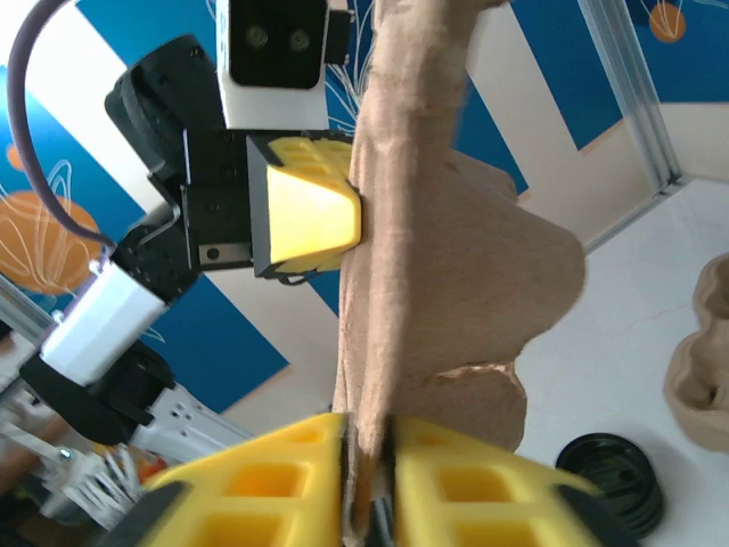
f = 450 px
* **the spot at (644, 217) distance from lens:** 30 inches
* **the spot at (308, 162) distance from lens:** 6 inches
* **the spot at (580, 351) distance from lens:** 24 inches
* **the spot at (461, 375) distance from lens:** 4 inches
* **the spot at (476, 71) distance from lens:** 28 inches
* **the spot at (688, 319) distance from lens:** 22 inches
* **estimated 3D distance, the spot at (644, 217) to the spot at (155, 303):** 30 inches
